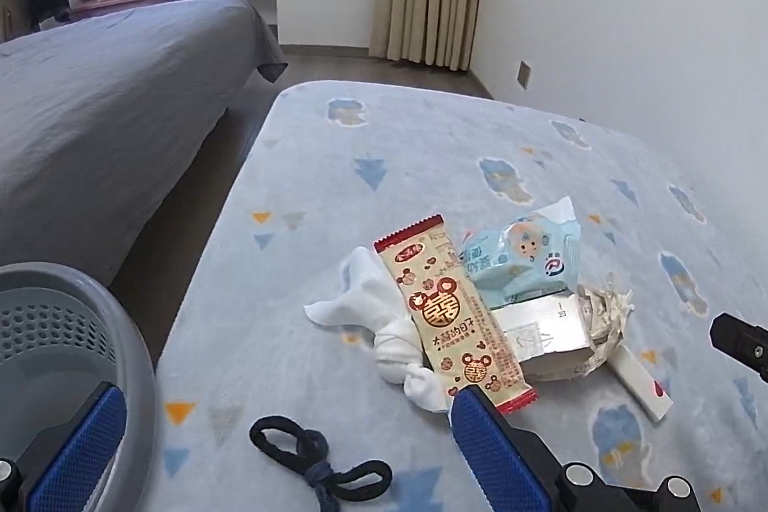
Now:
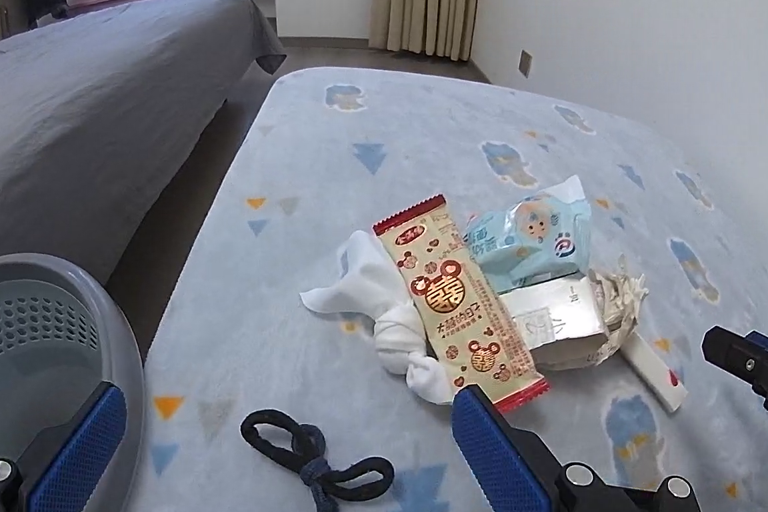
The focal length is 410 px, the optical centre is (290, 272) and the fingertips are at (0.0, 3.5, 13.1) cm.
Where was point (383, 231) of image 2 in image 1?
[384, 248]
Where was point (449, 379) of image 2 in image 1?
[444, 389]
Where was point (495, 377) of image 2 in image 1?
[486, 387]
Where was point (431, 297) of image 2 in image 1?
[427, 312]
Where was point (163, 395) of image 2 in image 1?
[174, 401]
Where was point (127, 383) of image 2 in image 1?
[138, 388]
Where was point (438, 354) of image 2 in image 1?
[433, 365]
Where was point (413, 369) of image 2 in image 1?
[410, 379]
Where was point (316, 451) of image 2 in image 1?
[320, 454]
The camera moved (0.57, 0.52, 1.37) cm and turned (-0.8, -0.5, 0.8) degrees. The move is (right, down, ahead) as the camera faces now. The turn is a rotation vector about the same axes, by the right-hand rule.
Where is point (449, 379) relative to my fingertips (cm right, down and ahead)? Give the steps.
In image 1: (444, 389)
Lens distortion: too large to triangulate
Depth ≈ 18.5 cm
Right of the camera ≈ 7.8 cm
Down from the camera ≈ 5.2 cm
Offset = (right, down, depth) − fingertips = (7.8, 5.2, 18.5) − (0.0, 3.5, 13.1) = (7.8, 1.7, 5.4) cm
Between the fingers? no
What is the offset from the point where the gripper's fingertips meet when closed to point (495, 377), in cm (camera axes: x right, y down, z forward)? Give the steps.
In image 1: (486, 387)
Lens distortion: too large to triangulate
Depth ≈ 17.4 cm
Right of the camera ≈ 9.8 cm
Down from the camera ≈ 5.0 cm
Offset = (right, down, depth) − fingertips = (9.8, 5.0, 17.4) − (0.0, 3.5, 13.1) = (9.8, 1.5, 4.3) cm
Between the fingers? no
